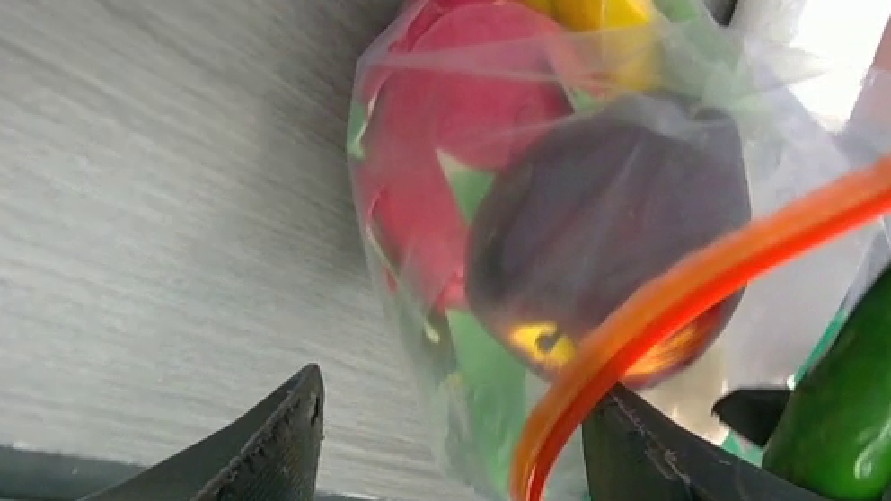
Prompt: In the camera image, is it false that the orange-red zip strip isn't on the pink-red dragon fruit at column 458, row 72's left?
Response: no

Prompt: In a nearest-first ordering of the pink-red dragon fruit at column 458, row 72 and the orange-red zip strip by distance from the camera, would placing the orange-red zip strip second be wrong or correct?
Response: wrong

Prompt: An arrow in the image starts at the pink-red dragon fruit at column 458, row 72 and ends at the orange-red zip strip. Ignoring vertical movement, which way does it point, left or right?
Response: right

Prompt: If a gradient fades the image to black at its top edge, which of the orange-red zip strip or the pink-red dragon fruit at column 458, row 72 would be dimmed more?
Response: the pink-red dragon fruit

Prompt: If the camera moved only as far as the pink-red dragon fruit at column 458, row 72 is away, would it still fall short of the orange-red zip strip?
Response: no

